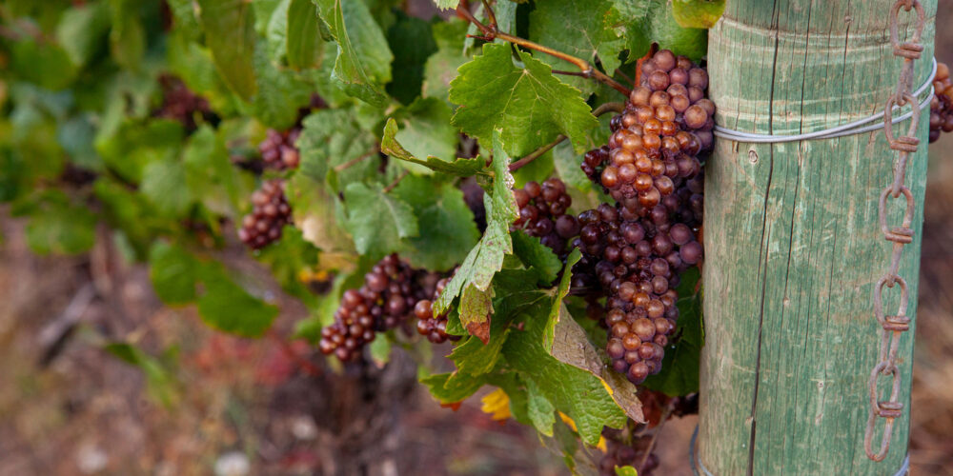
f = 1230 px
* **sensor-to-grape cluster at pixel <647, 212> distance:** 69.5 cm
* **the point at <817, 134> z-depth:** 64.4 cm
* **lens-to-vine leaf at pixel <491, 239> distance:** 66.3 cm
